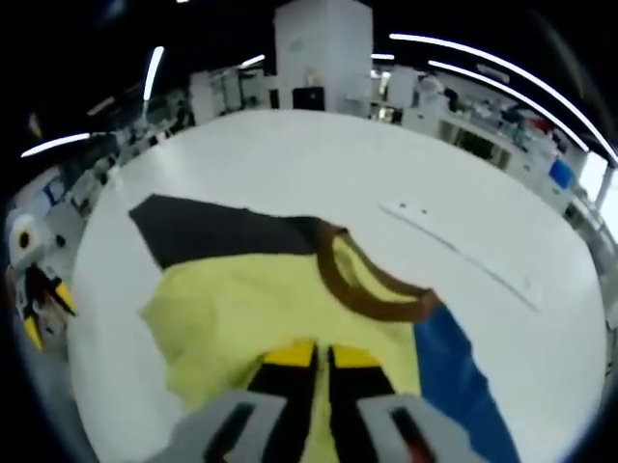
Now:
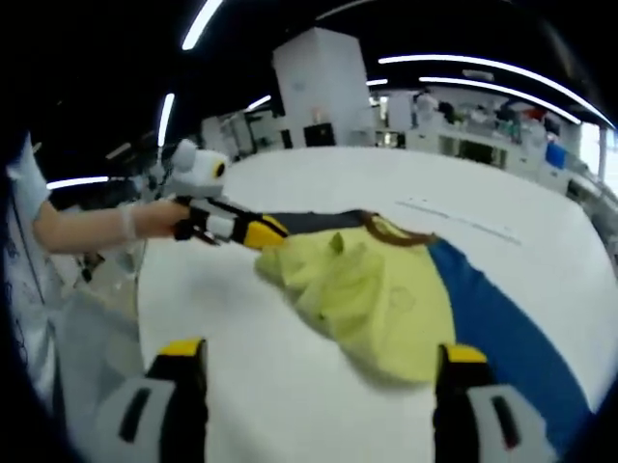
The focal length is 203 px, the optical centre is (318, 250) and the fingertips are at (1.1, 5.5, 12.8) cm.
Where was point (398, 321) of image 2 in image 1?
out of view
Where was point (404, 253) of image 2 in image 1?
[376, 336]
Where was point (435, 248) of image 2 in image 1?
[427, 328]
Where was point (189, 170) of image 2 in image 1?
out of view
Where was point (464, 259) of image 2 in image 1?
[469, 354]
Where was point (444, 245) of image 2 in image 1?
[443, 320]
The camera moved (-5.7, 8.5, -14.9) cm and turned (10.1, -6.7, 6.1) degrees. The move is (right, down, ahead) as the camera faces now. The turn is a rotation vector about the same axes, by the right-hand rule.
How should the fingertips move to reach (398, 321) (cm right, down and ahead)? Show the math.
Same point in image 1: out of view, so can't triangulate
Depth by eye ≈ 19.6 cm
Right of the camera ≈ 8.6 cm
Down from the camera ≈ 7.6 cm
From the fingertips = (right, down, depth) − fingertips = (8.6, 7.6, 19.6) − (1.1, 5.5, 12.8) = (7.5, 2.1, 6.8) cm
If I closed now, would that point be between the fingertips? no
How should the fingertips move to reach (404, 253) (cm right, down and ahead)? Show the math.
Same point in image 1: (376, 336)
Lens distortion: small
Corrected for the turn = (376, 336) rotated by (-10.1, 6.7, -6.1) degrees = (422, 378)
Disparity in y = 378 − 253 = 125 px
Pixels from centre = 378 − 250 = 128 px
Depth = (focal length × move down − pixels from centre × move ahead) / disparity = (203 × 8.5 − 128 × (-14.9)) / 125 = (1725.5 − (-1907.2)) / 125 = 3632.7 / 125 = 29.1 cm
Right of the camera ≈ 13.1 cm
Down from the camera ≈ 0.4 cm
From the fingertips = (right, down, depth) − fingertips = (13.1, 0.4, 29.1) − (1.1, 5.5, 12.8) = (12.0, -5.1, 16.3) cm
If I closed now, would that point be between the fingertips? no
